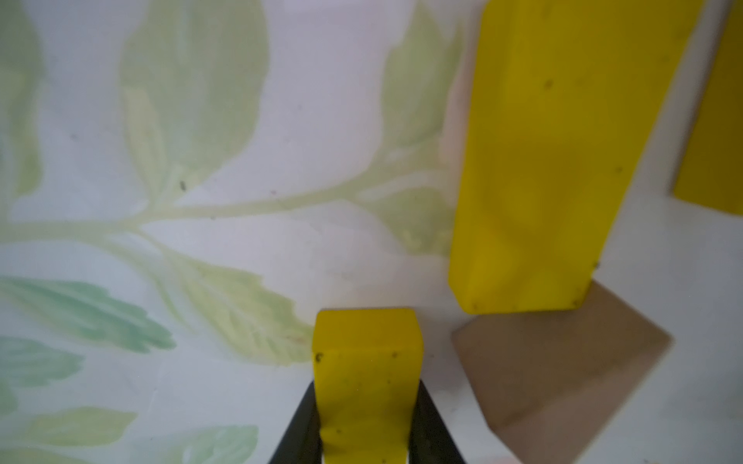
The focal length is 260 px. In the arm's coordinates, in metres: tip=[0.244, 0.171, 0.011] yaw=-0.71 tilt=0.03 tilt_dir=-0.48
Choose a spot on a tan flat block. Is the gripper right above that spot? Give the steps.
Tan flat block: at (563, 362)
Where the gripper would land: (366, 390)
Offset right in the image ≈ 0.045 m
Offset up in the image ≈ 0.038 m
Image right, in the arm's axes = (cos(yaw), sin(yaw)) = (cos(-0.71), sin(-0.71)) = (0.758, -0.652)
Image up, in the arm's axes = (-sin(yaw), cos(yaw)) = (0.652, 0.758)
Move = offset right × image right + offset up × image up = 0.045 × (0.758, -0.652) + 0.038 × (0.652, 0.758) = (0.059, -0.001) m
New position = tip + move = (0.244, 0.171) + (0.059, -0.001) = (0.303, 0.170) m
Length of the move = √(0.059² + (-0.001)²) = 0.059 m
Lined up (within 0.02 m)? 0.059 ≥ 0.02, so no
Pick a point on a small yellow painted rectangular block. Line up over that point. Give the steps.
Small yellow painted rectangular block: at (368, 362)
Where the gripper would land: (366, 390)
Offset right in the image ≈ 0.000 m
Offset up in the image ≈ 0.029 m
Image right, in the arm's axes = (cos(yaw), sin(yaw)) = (cos(-0.71), sin(-0.71)) = (0.758, -0.652)
Image up, in the arm's axes = (-sin(yaw), cos(yaw)) = (0.652, 0.758)
Move = offset right × image right + offset up × image up = 0.000 × (0.758, -0.652) + 0.029 × (0.652, 0.758) = (0.019, 0.022) m
New position = tip + move = (0.244, 0.171) + (0.019, 0.022) = (0.263, 0.193) m
Length of the move = √(0.019² + 0.022²) = 0.029 m
Lined up before moving (within 0.02 m)? 0.029 ≥ 0.02, so no
